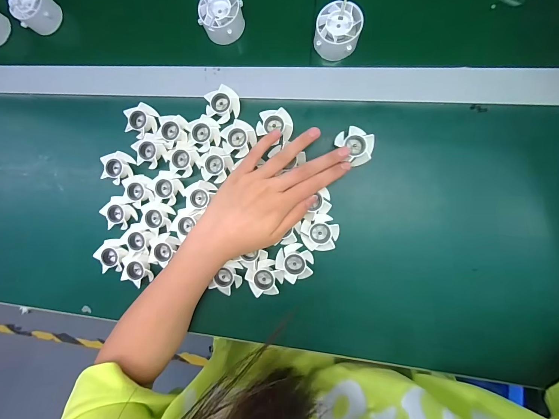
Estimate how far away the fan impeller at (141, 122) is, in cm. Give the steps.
Endpoints: (141, 102), (141, 138)
Real size ≈ 4.6 cm
Apparent size = 138 − 102 = 36 px
Focal length ≈ 290 px
Depth = focal length × real size ÷ apparent size = 290 × 4.6 ÷ 36 = 37.1 cm
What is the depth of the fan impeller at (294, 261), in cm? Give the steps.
Endpoints: (294, 243), (294, 283)
Real size ≈ 4.7 cm
Apparent size = 283 − 243 = 40 px
Depth = focal length × real size ÷ apparent size = 290 × 4.7 ÷ 40 = 34.1 cm
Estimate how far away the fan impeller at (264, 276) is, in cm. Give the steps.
Endpoints: (256, 260), (256, 297)
Real size ≈ 4.4 cm
Apparent size = 297 − 260 = 37 px
Depth = focal length × real size ÷ apparent size = 290 × 4.4 ÷ 37 = 34.5 cm
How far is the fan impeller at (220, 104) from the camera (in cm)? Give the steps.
Endpoints: (221, 84), (221, 124)
Real size ≈ 4.8 cm
Apparent size = 124 − 84 = 40 px
Depth = focal length × real size ÷ apparent size = 290 × 4.8 ÷ 40 = 34.8 cm
